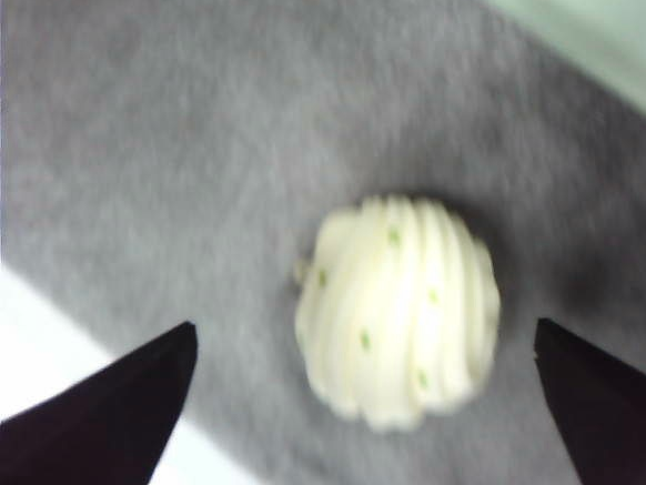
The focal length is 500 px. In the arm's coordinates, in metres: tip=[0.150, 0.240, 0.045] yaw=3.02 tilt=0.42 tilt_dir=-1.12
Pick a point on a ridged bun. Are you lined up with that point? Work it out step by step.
Ridged bun: at (397, 310)
Where the gripper would land: (368, 337)
Gap right in the picture ≈ 0.009 m
Gap up in the picture ≈ 0.009 m
Picture right, in the arm's axes = (cos(yaw), sin(yaw)) = (cos(3.02), sin(3.02)) = (-0.993, 0.121)
Picture up, in the arm's axes = (-sin(yaw), cos(yaw)) = (-0.121, -0.993)
Move = gap right × picture right + gap up × picture up = 0.009 × (-0.993, 0.121) + 0.009 × (-0.121, -0.993) = (-0.010, -0.008) m
New position = tip + move = (0.150, 0.240) + (-0.010, -0.008) = (0.140, 0.232) m
Length of the move = √((-0.010)² + (-0.008)²) = 0.013 m
Lined up (within 0.02 m)? 0.013 < 0.02, so yes
